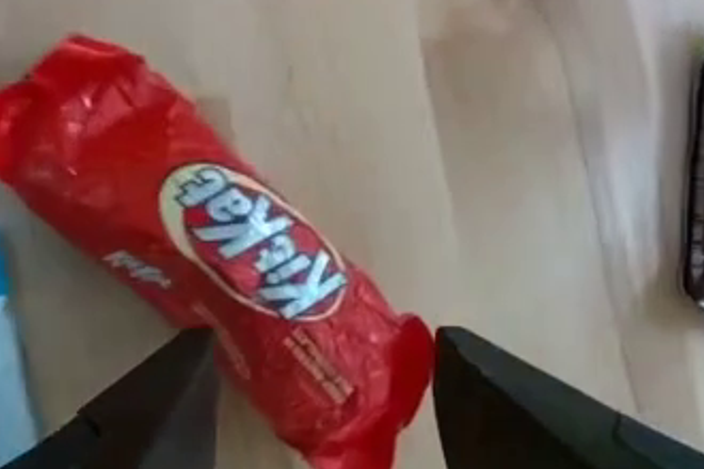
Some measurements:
Where do I need to move, side to side and up and down, to be pointing at the red candy?

0.022 metres to the left; 0.012 metres up.

Along the approach vector, what's the offset from the TCP to the red candy?

~0.009 metres.

